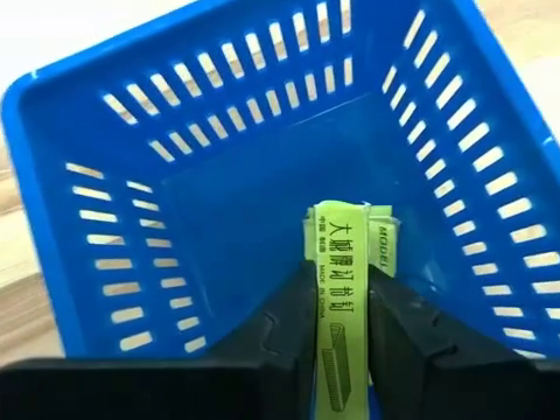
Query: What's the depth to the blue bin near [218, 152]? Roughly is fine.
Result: Looks like 15 cm.
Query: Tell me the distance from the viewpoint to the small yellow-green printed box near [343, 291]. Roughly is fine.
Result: It's 9 cm away.
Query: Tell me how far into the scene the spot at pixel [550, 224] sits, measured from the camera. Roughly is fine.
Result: The camera is 9 cm from the spot at pixel [550, 224].
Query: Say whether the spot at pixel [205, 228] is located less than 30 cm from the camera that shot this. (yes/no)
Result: yes
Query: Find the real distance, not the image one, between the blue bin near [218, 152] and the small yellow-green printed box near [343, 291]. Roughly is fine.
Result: I get 8 cm.
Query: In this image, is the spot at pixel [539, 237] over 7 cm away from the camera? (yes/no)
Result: yes
